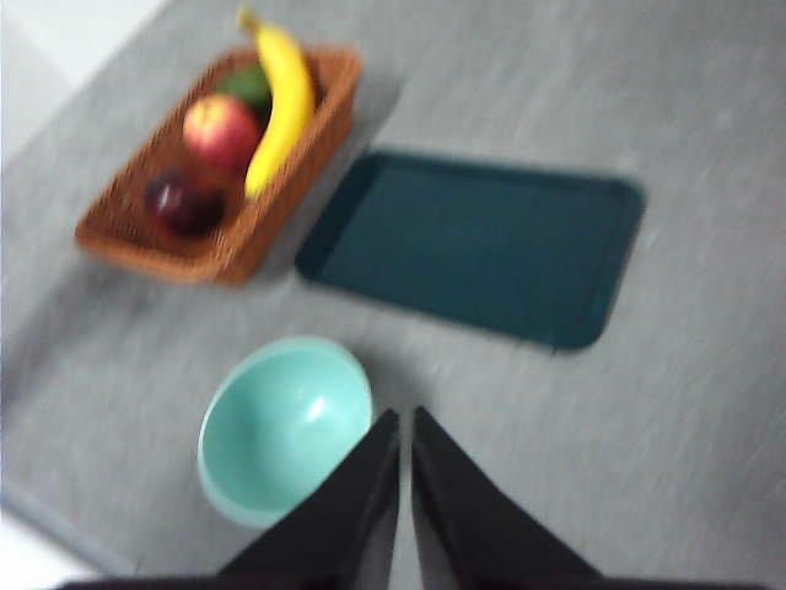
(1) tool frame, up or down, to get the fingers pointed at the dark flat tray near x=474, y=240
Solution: Down
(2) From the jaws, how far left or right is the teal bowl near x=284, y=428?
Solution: Left: 8.8 centimetres
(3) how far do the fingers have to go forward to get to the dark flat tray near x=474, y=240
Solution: Approximately 33.5 centimetres
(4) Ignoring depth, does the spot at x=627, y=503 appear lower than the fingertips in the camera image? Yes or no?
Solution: Yes
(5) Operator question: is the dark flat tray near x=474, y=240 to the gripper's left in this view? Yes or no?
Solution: No
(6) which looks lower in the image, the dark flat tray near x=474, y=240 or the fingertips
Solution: The fingertips
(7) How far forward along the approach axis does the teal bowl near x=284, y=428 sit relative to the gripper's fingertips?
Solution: Approximately 24.1 centimetres
